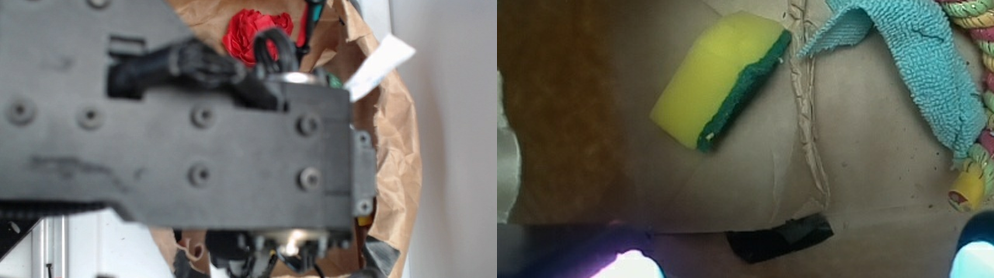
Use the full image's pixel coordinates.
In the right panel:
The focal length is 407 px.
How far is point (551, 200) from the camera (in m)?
0.158
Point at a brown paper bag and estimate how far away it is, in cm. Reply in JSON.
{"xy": [530, 80], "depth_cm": 15.3}
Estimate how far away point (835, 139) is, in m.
0.201
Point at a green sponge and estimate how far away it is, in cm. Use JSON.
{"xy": [719, 80], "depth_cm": 16.0}
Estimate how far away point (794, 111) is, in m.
0.194
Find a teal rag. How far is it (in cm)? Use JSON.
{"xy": [909, 43], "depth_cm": 17.0}
